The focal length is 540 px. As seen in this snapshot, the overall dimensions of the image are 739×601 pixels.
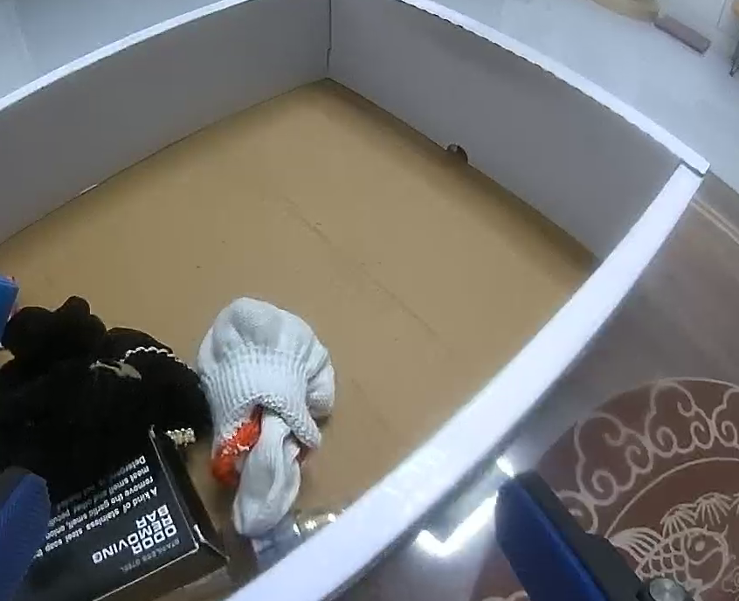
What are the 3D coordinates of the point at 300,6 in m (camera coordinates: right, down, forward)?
(-0.041, -0.215, 0.350)

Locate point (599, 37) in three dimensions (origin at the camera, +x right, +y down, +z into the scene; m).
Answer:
(0.961, -1.032, 1.826)

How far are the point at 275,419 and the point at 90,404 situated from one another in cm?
6.5

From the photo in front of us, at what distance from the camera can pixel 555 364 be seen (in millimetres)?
173

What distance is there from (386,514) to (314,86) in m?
0.364

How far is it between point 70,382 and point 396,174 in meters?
0.268

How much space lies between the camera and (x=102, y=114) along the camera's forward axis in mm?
285

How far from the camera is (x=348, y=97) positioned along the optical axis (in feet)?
1.363

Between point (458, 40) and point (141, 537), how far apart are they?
34.0 centimetres

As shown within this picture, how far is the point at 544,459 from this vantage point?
0.269 m

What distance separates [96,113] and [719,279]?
0.460 metres

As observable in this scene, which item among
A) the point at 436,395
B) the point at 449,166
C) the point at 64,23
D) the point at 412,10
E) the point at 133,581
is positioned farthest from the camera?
the point at 64,23

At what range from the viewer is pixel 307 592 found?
122 mm

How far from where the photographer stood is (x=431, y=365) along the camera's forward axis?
29.0cm

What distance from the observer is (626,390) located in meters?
0.297

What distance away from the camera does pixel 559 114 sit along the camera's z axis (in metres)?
0.309

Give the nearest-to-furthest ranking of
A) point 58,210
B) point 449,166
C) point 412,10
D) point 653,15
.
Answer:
point 58,210, point 412,10, point 449,166, point 653,15

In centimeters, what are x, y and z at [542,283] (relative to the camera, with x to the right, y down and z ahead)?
(11.0, -1.1, 32.8)

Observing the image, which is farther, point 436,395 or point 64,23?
point 64,23

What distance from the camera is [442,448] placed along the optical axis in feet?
0.490

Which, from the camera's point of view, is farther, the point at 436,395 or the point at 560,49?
the point at 560,49

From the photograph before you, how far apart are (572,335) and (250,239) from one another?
0.203 m

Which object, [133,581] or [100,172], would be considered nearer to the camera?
[133,581]
